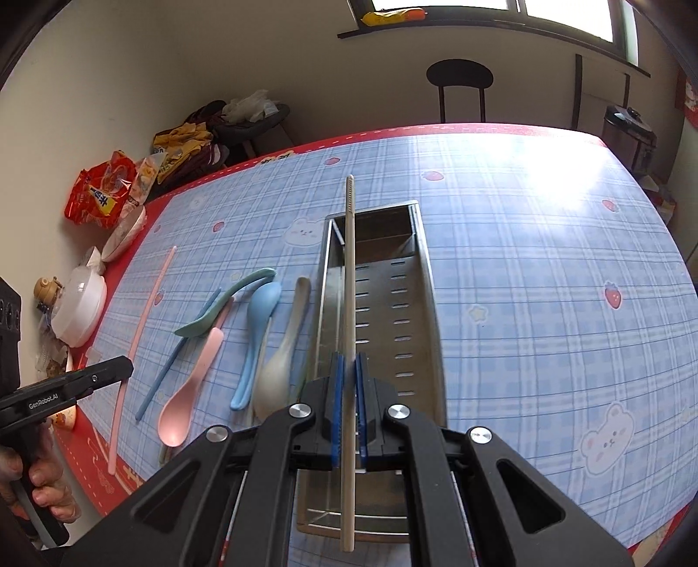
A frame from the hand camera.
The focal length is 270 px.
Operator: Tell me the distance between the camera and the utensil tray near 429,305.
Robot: 188 millimetres
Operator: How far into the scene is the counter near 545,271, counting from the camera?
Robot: 212 millimetres
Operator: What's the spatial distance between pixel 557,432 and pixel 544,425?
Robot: 14 millimetres
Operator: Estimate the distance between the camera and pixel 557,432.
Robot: 138 millimetres
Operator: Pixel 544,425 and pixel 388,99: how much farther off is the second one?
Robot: 778 millimetres
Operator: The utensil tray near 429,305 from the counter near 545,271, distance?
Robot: 141 millimetres
